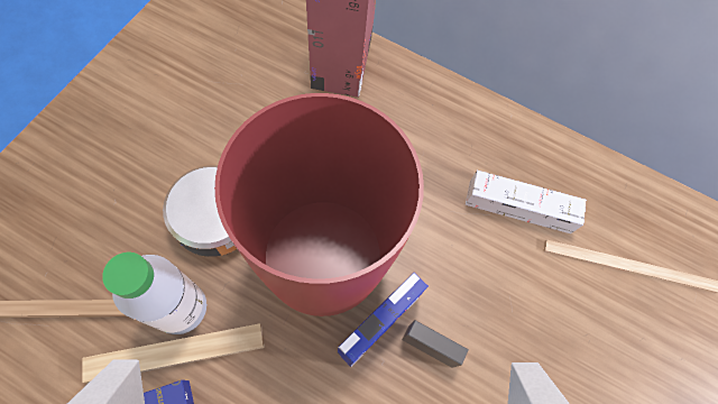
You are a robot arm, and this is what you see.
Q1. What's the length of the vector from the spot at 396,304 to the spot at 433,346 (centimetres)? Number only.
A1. 4.9

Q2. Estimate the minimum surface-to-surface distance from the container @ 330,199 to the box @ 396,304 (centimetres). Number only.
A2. 1.4

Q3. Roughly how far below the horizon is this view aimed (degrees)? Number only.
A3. 68

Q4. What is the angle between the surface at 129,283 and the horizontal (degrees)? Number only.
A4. 0

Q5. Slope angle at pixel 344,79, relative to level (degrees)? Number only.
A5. 90

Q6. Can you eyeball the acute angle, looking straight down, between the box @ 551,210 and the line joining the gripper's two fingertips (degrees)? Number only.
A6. 15

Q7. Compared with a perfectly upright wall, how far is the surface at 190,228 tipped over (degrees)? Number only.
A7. 90

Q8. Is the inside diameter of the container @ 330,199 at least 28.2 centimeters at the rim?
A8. no

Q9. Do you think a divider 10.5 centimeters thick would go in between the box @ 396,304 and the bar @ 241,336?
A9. no

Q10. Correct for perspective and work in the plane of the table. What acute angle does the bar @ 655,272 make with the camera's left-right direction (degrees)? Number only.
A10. 13

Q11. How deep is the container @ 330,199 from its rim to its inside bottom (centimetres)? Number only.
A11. 17.6

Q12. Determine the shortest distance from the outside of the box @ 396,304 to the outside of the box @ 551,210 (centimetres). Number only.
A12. 10.8

